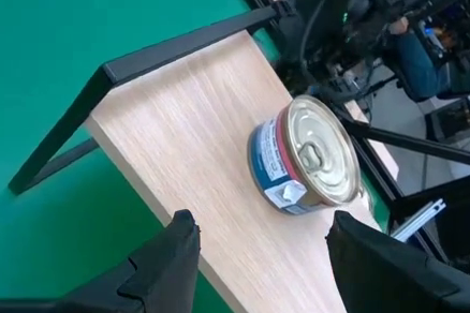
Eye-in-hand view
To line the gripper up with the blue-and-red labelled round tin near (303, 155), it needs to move 1.5 in to the right.
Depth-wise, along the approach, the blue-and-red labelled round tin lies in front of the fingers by 5.1 in.
